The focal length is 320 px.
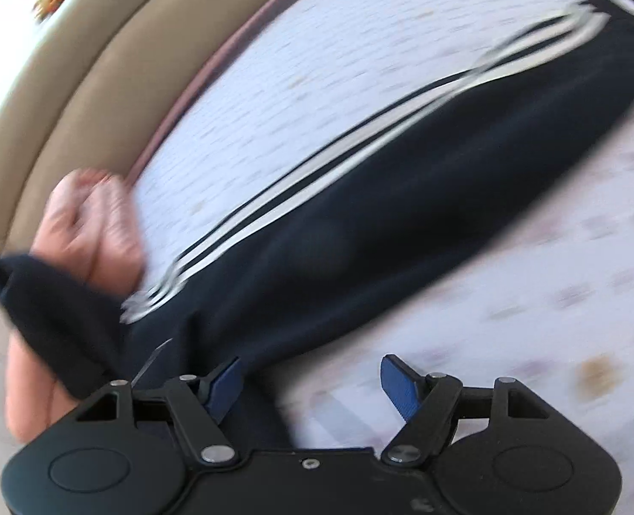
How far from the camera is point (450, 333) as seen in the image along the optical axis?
5.98 inches

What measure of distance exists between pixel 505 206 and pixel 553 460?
0.15 metres

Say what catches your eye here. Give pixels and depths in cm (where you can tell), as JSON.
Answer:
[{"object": "pink blanket", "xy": [91, 226], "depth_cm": 43.1}, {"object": "striped sleeve", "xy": [394, 192]}, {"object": "sheet", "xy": [479, 307], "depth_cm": 14.8}]

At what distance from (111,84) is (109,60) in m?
0.09

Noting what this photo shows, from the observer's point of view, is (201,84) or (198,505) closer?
(198,505)

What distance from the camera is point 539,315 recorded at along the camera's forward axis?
0.13m

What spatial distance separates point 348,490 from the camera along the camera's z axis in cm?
4.3

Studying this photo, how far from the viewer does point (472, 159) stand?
163 millimetres

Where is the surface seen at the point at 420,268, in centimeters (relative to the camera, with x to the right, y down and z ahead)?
(5.9, 0.5, 17.3)

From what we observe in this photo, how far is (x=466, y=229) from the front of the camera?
168mm

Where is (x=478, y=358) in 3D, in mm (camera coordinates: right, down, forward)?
(81, 49, 137)

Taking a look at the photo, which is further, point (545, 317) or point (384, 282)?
point (384, 282)

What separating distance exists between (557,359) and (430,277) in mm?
85

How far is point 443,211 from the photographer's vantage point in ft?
0.56

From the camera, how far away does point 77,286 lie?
0.38 m

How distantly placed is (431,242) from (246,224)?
0.635ft

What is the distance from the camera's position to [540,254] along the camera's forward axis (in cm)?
13.8

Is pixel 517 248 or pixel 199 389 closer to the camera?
pixel 199 389
